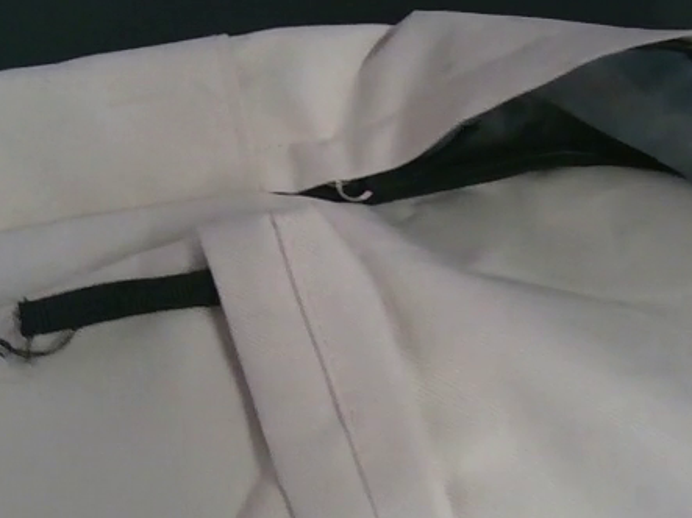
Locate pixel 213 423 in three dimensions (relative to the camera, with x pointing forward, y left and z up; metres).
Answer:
(0.169, 0.033, -0.041)

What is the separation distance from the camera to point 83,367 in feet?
0.583

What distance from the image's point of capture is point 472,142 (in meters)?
0.215

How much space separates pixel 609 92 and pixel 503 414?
0.097 meters

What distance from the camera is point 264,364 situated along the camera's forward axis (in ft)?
0.554

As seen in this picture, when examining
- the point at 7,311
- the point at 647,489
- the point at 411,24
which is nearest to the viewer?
the point at 647,489

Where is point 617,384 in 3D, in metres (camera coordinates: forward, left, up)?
(0.169, -0.069, -0.032)

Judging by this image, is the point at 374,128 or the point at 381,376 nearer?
the point at 381,376

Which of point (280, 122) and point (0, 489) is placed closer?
point (0, 489)

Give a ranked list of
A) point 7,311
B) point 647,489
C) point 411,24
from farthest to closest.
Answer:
point 411,24
point 7,311
point 647,489

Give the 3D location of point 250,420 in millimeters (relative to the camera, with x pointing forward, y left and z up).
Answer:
(168, 24, -40)

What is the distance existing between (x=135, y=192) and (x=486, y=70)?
109mm

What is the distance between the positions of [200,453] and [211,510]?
0.014 metres

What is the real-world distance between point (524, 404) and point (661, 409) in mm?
35

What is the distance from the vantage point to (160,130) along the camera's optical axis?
20.9 centimetres

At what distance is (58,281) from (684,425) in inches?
6.65

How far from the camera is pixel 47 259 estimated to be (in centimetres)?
19.3

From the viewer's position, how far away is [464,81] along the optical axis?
0.194m

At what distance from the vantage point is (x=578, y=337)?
6.92 inches

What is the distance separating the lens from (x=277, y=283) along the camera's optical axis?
17.4 centimetres

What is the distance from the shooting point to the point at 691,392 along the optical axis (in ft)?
0.559

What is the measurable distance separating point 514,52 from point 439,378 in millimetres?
91

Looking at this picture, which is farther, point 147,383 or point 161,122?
point 161,122
